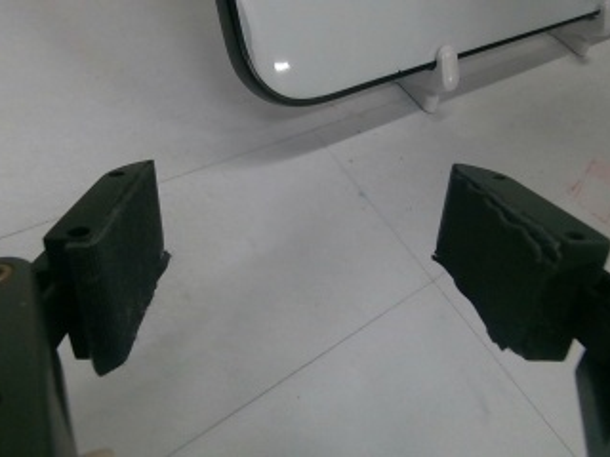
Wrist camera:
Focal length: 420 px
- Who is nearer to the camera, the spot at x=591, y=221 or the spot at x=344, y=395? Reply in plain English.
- The spot at x=344, y=395 is nearer the lens.
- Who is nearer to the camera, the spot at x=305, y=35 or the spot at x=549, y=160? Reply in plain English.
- The spot at x=305, y=35 is nearer the lens.
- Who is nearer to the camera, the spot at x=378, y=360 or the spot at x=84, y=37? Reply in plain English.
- The spot at x=378, y=360 is nearer the lens.
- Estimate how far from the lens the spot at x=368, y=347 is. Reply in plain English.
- Estimated at 158 millimeters.
